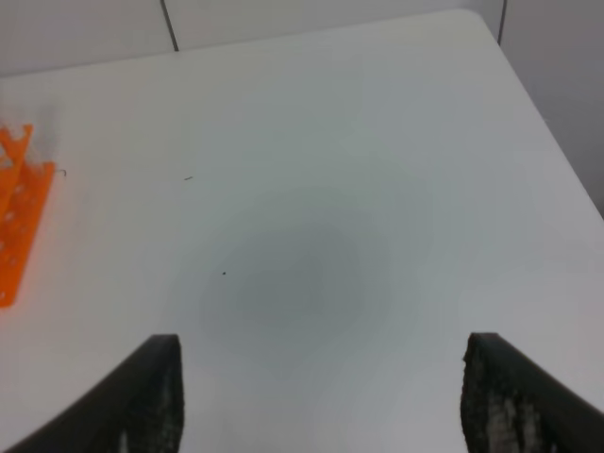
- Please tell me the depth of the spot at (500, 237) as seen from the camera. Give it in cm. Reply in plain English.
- The spot at (500, 237) appears at a camera distance of 45.3 centimetres.
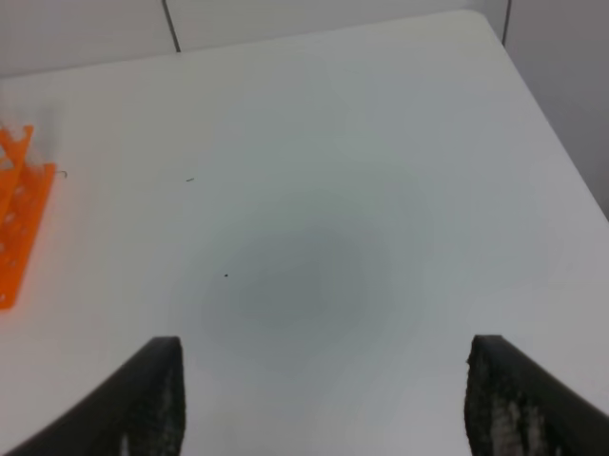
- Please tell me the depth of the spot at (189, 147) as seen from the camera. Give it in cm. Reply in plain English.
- The spot at (189, 147) appears at a camera distance of 56.7 centimetres.
